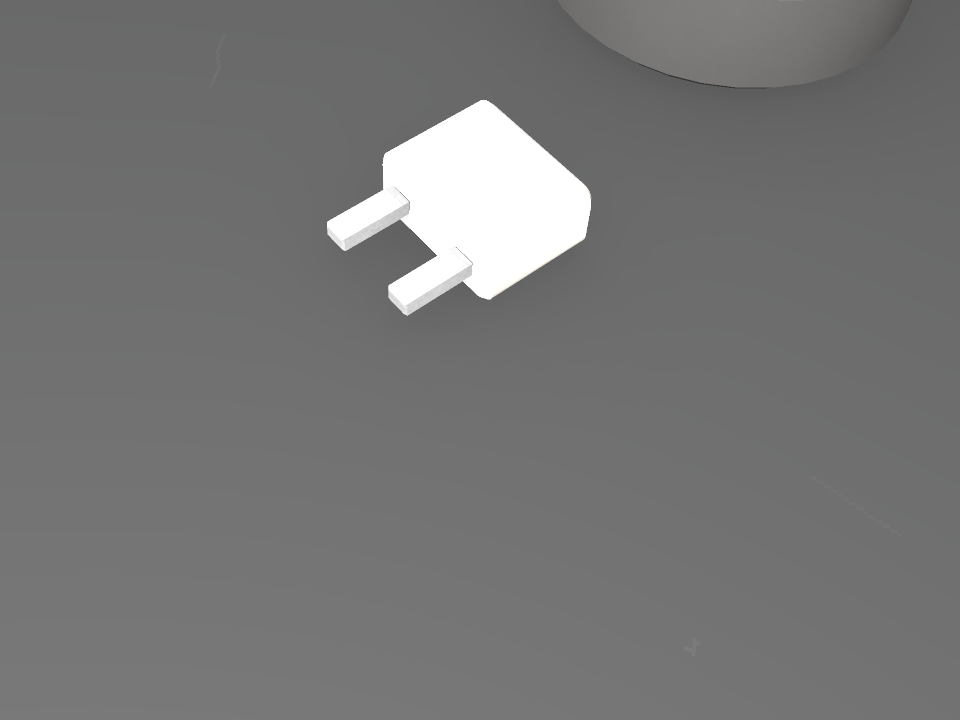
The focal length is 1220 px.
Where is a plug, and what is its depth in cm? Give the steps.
Pixel: (472, 206)
Edges: (411, 139), (506, 288)
Span in pixels = √((506 - 411)² + (288 - 139)²) = 177 px
Physical span ≈ 4.0 cm
Depth = focal length · physical span / span in pixels = 1220 · 4.0 / 177 = 27.6 cm
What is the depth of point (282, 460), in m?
0.242
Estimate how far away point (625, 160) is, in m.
0.293
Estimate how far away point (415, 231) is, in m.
0.275
